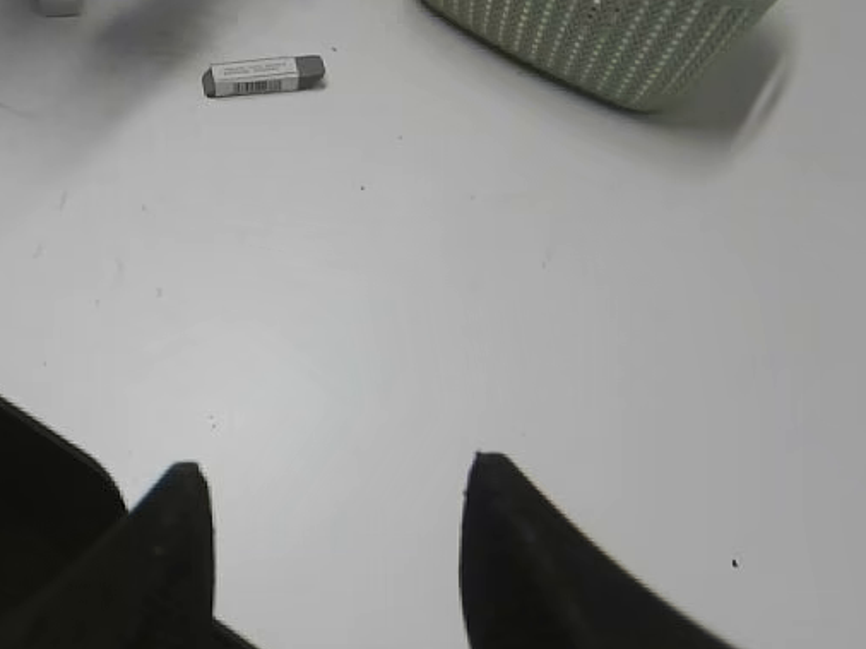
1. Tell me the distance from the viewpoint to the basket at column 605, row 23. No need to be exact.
42 cm
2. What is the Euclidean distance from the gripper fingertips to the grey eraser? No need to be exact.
36 cm
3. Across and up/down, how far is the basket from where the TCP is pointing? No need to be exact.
right by 14 cm and up by 5 cm
